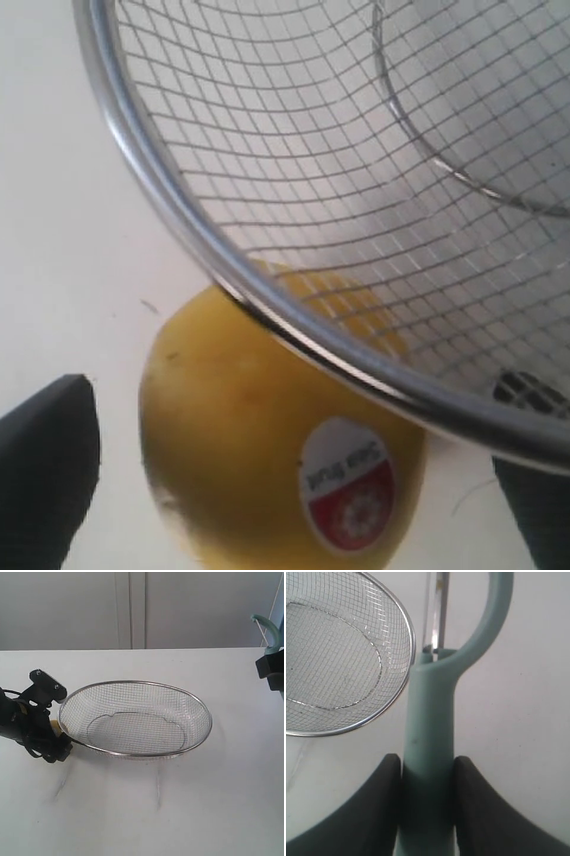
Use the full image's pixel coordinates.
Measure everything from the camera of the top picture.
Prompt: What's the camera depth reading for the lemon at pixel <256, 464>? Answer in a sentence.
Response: The range from the camera to the lemon at pixel <256, 464> is 0.09 m.

